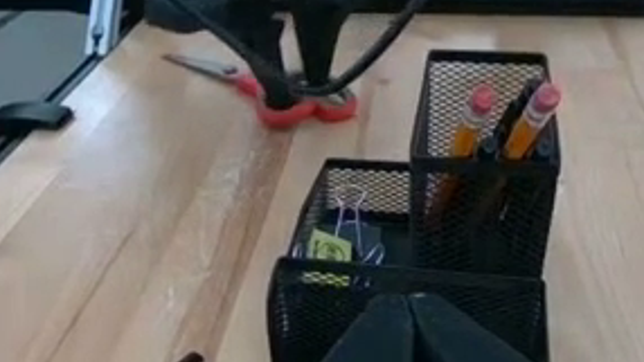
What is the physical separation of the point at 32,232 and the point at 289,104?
0.618 ft

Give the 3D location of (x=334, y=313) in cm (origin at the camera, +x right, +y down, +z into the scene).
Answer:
(0.5, 5.1, 28.1)

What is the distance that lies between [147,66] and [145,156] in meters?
0.15

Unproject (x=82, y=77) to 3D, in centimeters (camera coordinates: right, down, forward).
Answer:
(-18.6, -8.0, 57.0)

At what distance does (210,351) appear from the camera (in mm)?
316

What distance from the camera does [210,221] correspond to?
1.308 ft

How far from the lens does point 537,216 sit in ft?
0.87

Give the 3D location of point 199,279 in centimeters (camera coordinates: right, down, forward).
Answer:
(-6.0, 4.9, 35.8)

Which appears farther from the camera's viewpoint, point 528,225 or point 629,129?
point 629,129

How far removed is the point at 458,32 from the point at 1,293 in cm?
42.2

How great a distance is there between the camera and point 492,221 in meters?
0.27

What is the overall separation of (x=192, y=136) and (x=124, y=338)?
0.611 ft

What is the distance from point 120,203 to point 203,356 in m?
0.14

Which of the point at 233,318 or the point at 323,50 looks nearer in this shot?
the point at 233,318

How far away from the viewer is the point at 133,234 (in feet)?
1.28

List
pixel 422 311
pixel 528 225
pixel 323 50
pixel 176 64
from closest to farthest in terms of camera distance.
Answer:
1. pixel 422 311
2. pixel 528 225
3. pixel 323 50
4. pixel 176 64

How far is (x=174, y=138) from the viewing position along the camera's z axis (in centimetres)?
48.0

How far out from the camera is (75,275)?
14.29 inches

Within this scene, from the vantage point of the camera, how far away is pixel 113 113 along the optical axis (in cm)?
51.5

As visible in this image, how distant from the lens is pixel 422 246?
11.25 inches

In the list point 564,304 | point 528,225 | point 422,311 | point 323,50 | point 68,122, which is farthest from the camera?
point 68,122

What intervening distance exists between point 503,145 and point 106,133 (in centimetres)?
31.6
